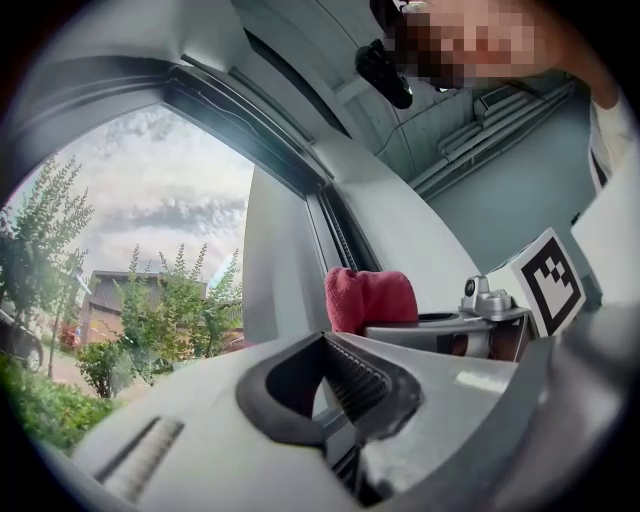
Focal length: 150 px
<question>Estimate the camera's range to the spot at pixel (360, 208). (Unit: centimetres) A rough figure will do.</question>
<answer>About 52cm from the camera.</answer>
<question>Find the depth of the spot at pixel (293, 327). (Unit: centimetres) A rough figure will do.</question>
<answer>The depth is 54cm.</answer>
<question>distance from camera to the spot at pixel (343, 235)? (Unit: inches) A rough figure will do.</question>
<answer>Depth: 18in.</answer>
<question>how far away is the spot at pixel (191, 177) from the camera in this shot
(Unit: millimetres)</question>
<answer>Looks like 1731mm.</answer>
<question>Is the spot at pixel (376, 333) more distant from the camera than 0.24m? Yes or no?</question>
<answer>No.</answer>
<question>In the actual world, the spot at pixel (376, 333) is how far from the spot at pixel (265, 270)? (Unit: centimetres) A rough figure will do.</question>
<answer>Roughly 82cm in a straight line.</answer>
